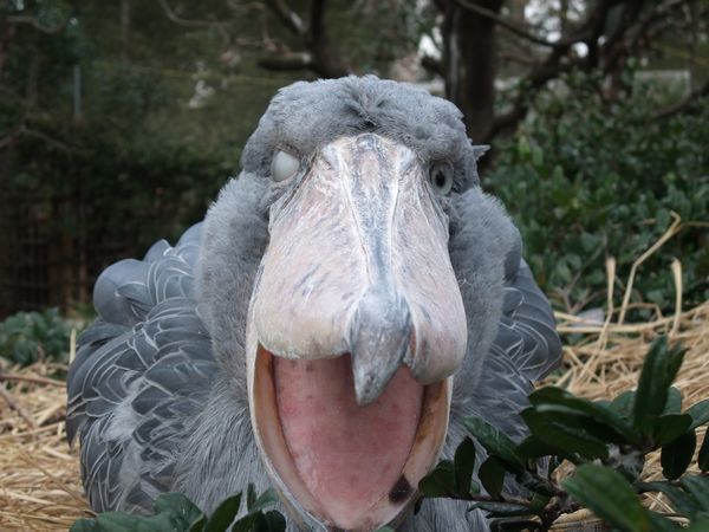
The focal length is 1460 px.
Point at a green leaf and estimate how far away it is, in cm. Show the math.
Location: (583, 413)
Edges: (533, 393), (636, 435)
Size in pixels = sqrt((636 - 533)**2 + (435 - 393)**2) = 111 px
True size ~ 6.0 cm
Distance = focal length * true size / size in pixels = 1460 * 6.0 / 111 = 78.9 cm
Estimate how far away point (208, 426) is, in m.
1.09
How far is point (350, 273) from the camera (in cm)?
82.9
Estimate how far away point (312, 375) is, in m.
0.89
